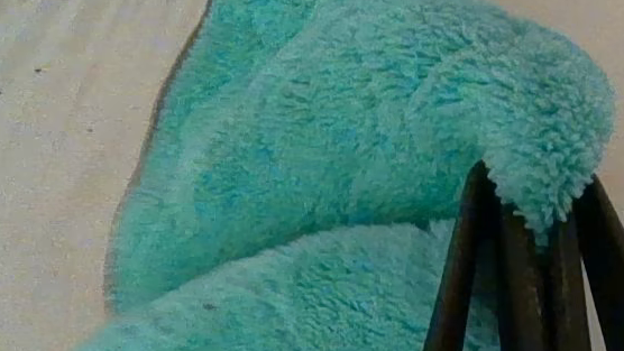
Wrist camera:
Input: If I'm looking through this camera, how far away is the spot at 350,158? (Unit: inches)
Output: Approx. 6.4in.
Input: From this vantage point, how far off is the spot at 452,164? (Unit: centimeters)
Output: Approx. 14.1cm.
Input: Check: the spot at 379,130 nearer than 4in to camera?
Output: No.
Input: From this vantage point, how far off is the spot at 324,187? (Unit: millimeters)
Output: Approx. 167mm.
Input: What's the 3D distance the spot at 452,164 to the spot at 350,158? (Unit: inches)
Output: Approx. 1.1in.
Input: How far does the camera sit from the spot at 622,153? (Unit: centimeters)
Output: Approx. 27.6cm.
